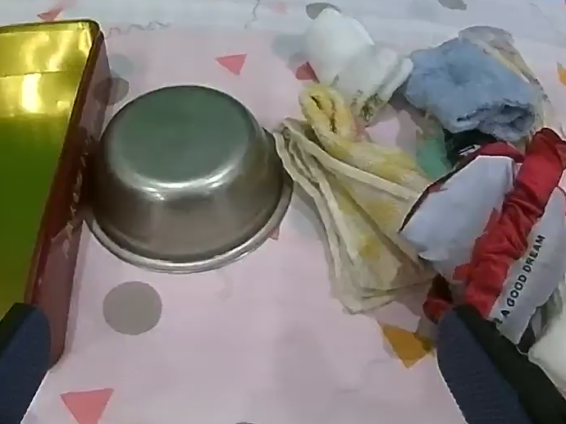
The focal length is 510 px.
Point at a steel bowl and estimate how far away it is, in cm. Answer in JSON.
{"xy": [189, 185], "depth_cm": 26.1}
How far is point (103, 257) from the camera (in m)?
0.277
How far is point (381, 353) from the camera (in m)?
0.241
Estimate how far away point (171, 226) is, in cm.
26.5
